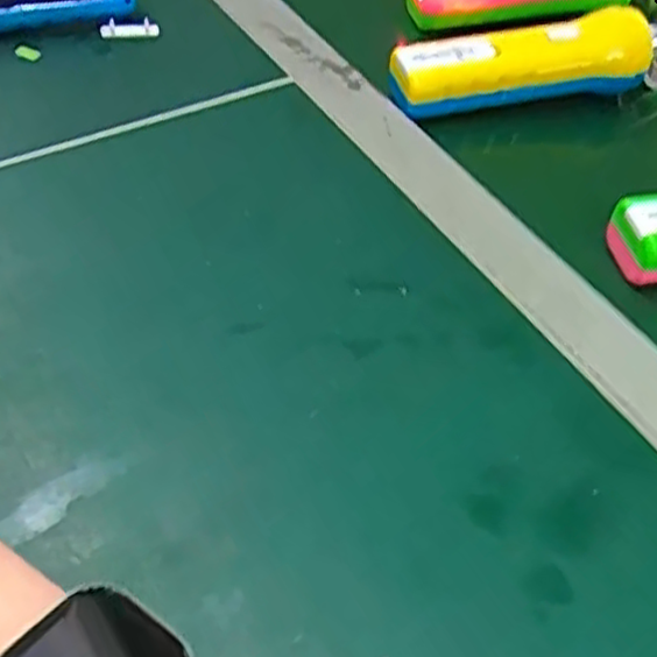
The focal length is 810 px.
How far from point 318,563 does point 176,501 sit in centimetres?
6.0

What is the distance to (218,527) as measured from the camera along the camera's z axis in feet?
1.01

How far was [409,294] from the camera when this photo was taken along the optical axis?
0.39m

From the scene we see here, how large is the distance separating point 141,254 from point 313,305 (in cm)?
8.8

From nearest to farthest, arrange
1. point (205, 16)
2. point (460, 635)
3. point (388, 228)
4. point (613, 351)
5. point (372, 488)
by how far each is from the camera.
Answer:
point (460, 635)
point (372, 488)
point (613, 351)
point (388, 228)
point (205, 16)

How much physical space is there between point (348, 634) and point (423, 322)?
0.15 metres

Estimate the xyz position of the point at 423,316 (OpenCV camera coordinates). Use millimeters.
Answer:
(44, -6, 378)

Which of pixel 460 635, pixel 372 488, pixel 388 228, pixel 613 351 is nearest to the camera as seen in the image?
pixel 460 635

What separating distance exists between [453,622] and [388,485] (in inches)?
2.22

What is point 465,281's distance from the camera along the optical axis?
39.4 cm

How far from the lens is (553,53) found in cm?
46.8

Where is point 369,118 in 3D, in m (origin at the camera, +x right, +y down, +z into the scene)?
(0.024, -0.121, 0.464)

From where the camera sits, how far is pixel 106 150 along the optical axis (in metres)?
0.44

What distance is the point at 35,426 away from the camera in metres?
0.33

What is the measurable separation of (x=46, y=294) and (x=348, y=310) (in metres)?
0.14

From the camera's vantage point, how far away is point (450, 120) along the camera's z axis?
0.49 metres

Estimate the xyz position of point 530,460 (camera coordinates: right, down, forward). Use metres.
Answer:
(0.083, 0.054, 0.334)

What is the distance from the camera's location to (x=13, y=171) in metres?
0.43

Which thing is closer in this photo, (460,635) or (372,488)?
(460,635)

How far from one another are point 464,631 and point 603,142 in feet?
1.19

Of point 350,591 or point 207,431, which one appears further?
point 207,431

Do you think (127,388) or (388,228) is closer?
(127,388)

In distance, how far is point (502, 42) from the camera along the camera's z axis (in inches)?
18.43
